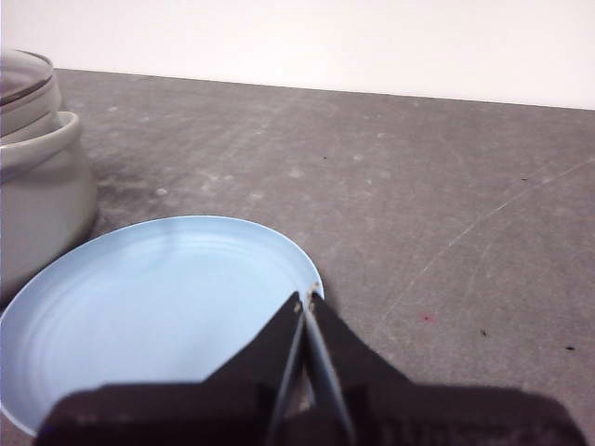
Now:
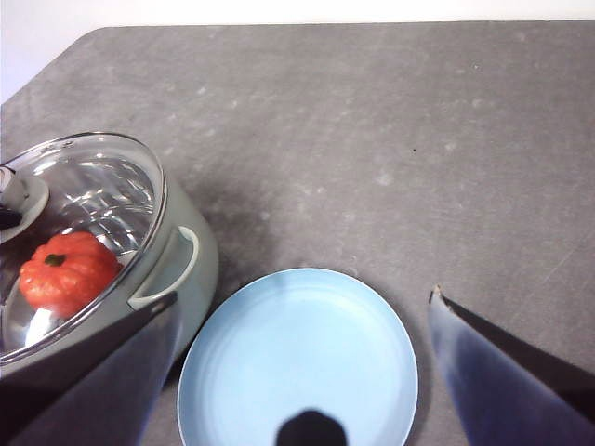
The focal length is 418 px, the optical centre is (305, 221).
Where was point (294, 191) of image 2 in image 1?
[198, 177]
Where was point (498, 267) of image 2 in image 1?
[406, 234]
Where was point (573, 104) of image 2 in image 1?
[461, 140]
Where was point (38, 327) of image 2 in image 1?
out of view
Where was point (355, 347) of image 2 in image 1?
[251, 294]
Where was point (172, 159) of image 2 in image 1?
hidden
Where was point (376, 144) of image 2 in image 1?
[288, 152]
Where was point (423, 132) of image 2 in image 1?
[333, 148]
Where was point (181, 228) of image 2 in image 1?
[59, 112]
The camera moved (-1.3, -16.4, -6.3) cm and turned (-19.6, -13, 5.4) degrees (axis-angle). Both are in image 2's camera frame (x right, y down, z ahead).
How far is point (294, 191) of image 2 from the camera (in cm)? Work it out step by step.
Match in image 1: (198, 177)
Lens distortion: small
Without the rotation = (198, 177) rotated by (19.6, 13, -5.4) degrees = (279, 32)
Shift in y = 32 − 191 = -159 px
Pixels from centre = 32 − 221 = -189 px
Depth = (focal length × move down − pixels from centre × move ahead) ÷ shift = (418 × (-16.4) − (-189) × (-6.3)) ÷ (-159) = (-6855.2 − 1190.7) ÷ (-159) = -8045.9 ÷ (-159) = 50.6 cm
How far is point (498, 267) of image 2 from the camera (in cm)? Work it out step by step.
Match in image 1: (406, 234)
Lens distortion: small
Without the rotation = (406, 234) rotated by (19.6, 13, -5.4) degrees = (518, 64)
Shift in y = 64 − 267 = -203 px
Pixels from centre = 64 − 221 = -157 px
Depth = (focal length × move down − pixels from centre × move ahead) ÷ shift = (418 × (-16.4) − (-157) × (-6.3)) ÷ (-203) = (-6855.2 − 989.1) ÷ (-203) = -7844.3 ÷ (-203) = 38.6 cm
